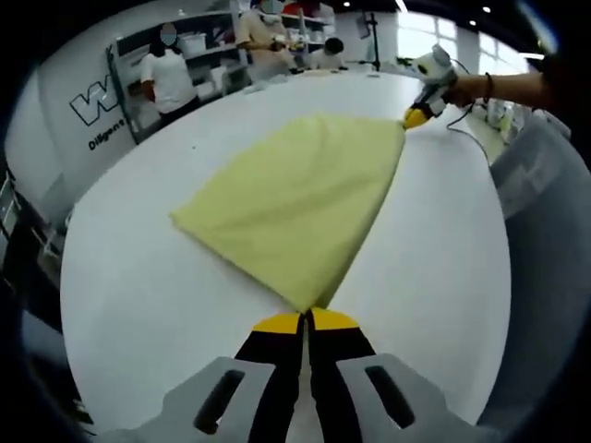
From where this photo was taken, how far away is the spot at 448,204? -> 181 mm.
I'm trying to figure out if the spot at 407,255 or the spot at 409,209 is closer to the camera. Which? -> The spot at 407,255.
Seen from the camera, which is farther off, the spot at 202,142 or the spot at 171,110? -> The spot at 171,110.
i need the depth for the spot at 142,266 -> 174 mm.
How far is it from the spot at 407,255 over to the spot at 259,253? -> 127 mm.
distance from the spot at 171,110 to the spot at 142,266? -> 1405 mm.
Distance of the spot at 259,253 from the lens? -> 158 mm.
